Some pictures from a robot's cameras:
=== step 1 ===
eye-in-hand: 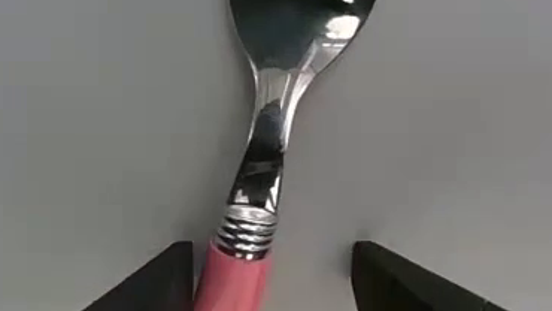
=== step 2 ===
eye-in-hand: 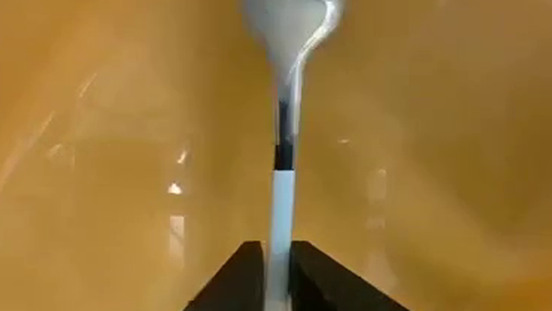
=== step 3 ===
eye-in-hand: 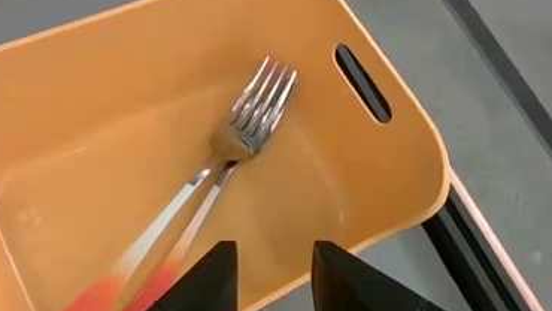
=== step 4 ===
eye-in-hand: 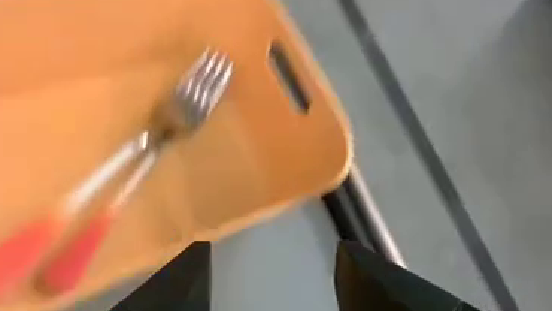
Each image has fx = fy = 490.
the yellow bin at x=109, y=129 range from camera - 11 inches
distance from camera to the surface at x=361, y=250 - 4 inches
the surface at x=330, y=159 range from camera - 11 inches
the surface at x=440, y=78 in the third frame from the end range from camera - 5 inches
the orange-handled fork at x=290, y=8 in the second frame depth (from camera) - 4 inches
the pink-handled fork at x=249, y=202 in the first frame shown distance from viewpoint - 4 inches
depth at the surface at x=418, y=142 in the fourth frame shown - 66 inches
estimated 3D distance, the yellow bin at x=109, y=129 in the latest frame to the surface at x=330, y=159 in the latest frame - 5 inches
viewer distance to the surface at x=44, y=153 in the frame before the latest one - 10 inches
